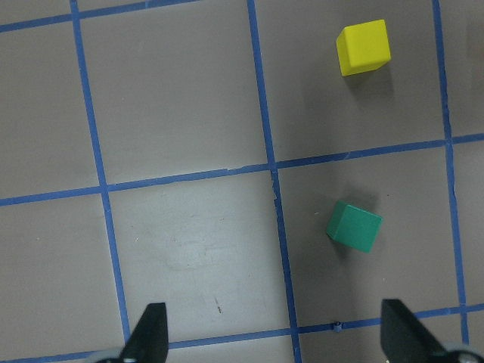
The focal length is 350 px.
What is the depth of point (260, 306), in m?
0.500
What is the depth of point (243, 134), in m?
0.483
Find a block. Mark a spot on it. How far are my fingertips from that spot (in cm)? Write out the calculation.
Where the fingertips would meet: at (271, 308), depth ≈ 16.0 cm
Block: at (361, 43), depth ≈ 42.4 cm
Ahead = object depth - fingertip depth = 42.4 - 16.0 = 26.4 cm
Right of the fingertips ≈ 13.0 cm
Down from the fingertips ≈ -22.6 cm
Distance = √(ahead² + right² + down²) = √(26.4² + 13.0² + (-22.6)²) = 37.1 cm
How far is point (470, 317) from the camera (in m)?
0.495
